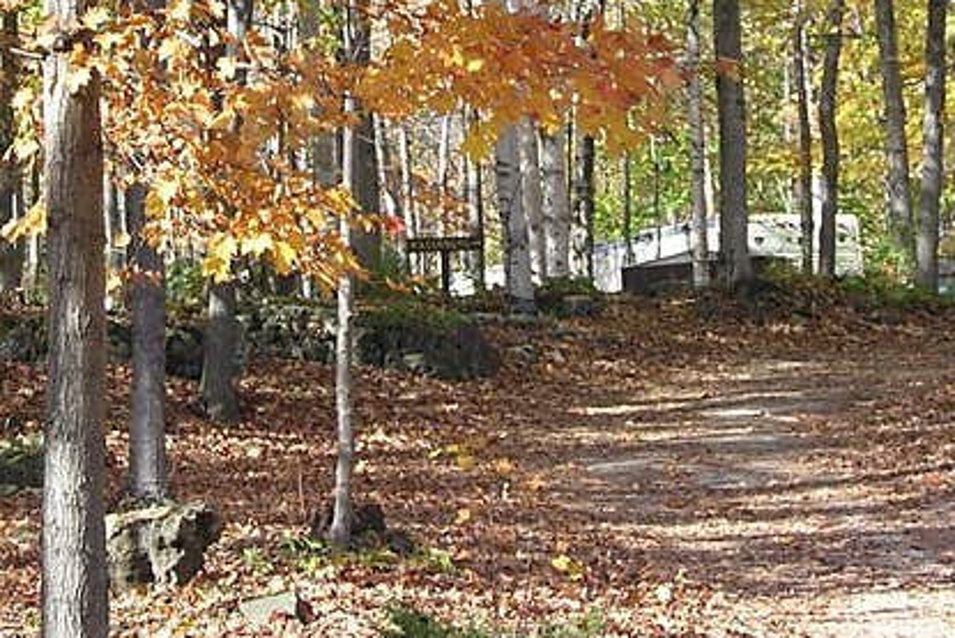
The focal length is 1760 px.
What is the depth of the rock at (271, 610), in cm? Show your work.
Edges: (237, 611), (311, 605)
Real size ≈ 36.6 cm
Size in the image = √((311 − 237)² + (611 − 605)²) = 74 px
Distance = focal length × real size / size in the image = 1760 × 36.6 / 74 = 870.5 cm
